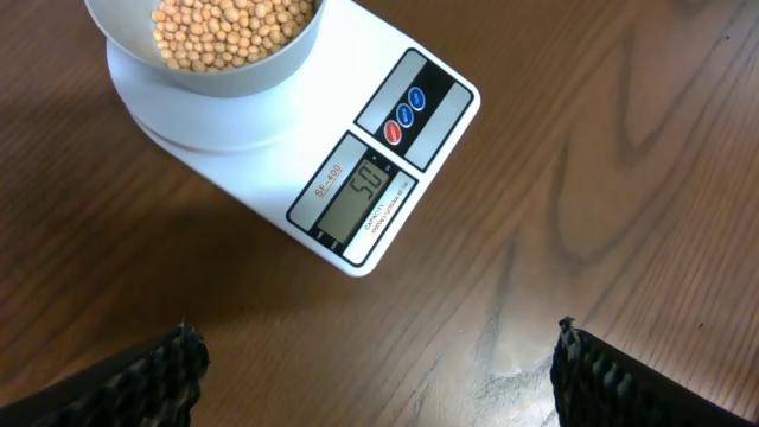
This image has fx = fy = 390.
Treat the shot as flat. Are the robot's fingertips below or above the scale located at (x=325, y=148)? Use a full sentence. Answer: In the shot, the robot's fingertips are below the scale located at (x=325, y=148).
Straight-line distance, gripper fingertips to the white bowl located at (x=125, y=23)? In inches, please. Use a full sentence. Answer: The straight-line distance between the gripper tips and the white bowl located at (x=125, y=23) is 8.0 in.
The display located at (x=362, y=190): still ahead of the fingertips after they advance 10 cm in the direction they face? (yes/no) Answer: yes
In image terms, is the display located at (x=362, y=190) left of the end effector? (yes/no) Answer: yes
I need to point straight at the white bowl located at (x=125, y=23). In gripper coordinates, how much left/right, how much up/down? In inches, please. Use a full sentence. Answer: The gripper should go 5.0 in to the left and 2.9 in up.
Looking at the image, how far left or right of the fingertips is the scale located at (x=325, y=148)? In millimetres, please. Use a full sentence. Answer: Seen from the wrist camera, the scale located at (x=325, y=148) is offset from the fingertips by 35 mm to the left.
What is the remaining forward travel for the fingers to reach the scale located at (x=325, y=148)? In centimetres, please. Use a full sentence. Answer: Along the gripper's pointing direction, the scale located at (x=325, y=148) lies ahead of the fingertips by 15.9 cm.
